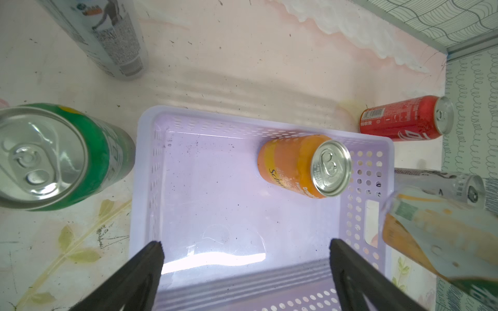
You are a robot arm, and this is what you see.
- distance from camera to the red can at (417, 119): 10.4 inches
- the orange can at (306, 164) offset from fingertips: right: 2.3 inches, then up: 0.1 inches, then forward: 3.3 inches
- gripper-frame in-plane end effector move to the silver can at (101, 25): left: 4.0 inches, then up: 4.2 inches
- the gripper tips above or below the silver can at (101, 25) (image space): below
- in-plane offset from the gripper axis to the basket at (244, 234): left: 0.1 inches, then down: 5.4 inches
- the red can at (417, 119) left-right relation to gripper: right
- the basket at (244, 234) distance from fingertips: 7.2 inches
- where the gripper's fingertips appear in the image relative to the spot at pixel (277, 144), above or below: below
